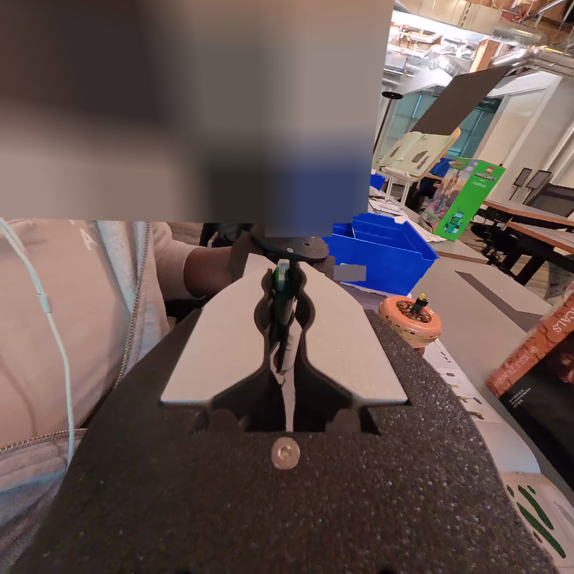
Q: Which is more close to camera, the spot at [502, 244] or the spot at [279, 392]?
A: The spot at [279, 392] is nearer.
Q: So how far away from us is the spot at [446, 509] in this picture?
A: Roughly 0.04 m.
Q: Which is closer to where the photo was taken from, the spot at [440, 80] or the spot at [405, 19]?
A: The spot at [405, 19] is closer to the camera.
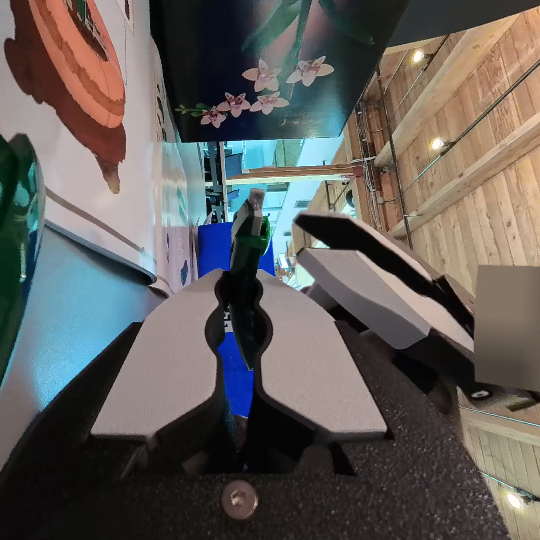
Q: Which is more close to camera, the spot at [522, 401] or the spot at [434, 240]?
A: The spot at [522, 401] is nearer.
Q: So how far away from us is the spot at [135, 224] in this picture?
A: Roughly 0.13 m.
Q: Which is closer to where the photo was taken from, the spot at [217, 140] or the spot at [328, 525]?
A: The spot at [328, 525] is closer to the camera.
